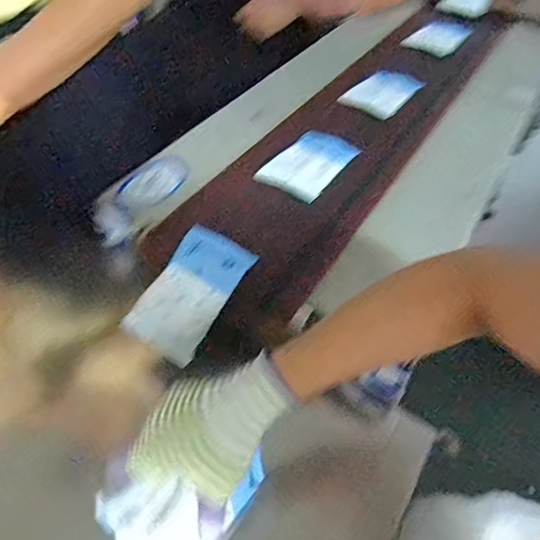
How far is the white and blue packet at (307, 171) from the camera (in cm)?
68.5
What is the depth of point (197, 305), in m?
0.53
